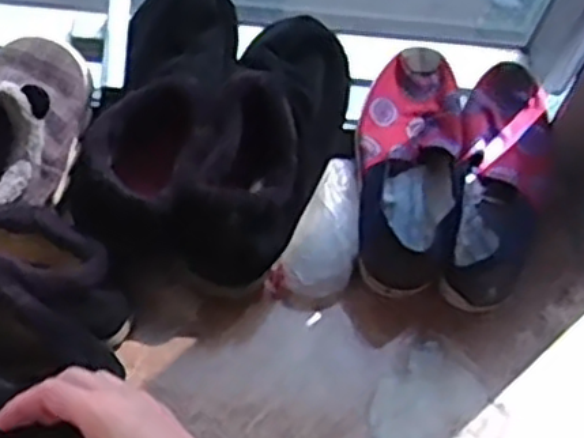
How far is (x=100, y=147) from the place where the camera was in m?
0.67

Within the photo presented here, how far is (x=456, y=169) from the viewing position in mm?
753

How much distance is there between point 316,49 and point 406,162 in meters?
0.13

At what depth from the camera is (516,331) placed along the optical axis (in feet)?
2.38

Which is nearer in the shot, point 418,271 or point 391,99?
point 418,271

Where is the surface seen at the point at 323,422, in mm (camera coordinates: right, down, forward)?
(22, 156, 675)

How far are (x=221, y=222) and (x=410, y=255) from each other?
0.559 feet

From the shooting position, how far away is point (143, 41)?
2.402 ft

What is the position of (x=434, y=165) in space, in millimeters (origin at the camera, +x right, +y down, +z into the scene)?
(120, -46, 763)

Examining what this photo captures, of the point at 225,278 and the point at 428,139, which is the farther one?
the point at 428,139

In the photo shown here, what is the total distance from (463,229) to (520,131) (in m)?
0.12

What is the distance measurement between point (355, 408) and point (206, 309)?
0.14 m

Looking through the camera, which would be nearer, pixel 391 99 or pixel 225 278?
pixel 225 278

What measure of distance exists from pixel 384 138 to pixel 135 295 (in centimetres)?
25.8

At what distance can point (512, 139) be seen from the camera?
791 millimetres

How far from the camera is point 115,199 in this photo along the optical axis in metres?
0.67

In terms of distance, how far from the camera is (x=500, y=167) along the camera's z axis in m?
0.78

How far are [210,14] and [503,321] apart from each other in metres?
0.35

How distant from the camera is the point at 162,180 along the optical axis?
0.67m

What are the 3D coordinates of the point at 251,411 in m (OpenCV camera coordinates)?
(-0.032, 0.145, 0.658)

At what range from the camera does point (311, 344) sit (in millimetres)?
713
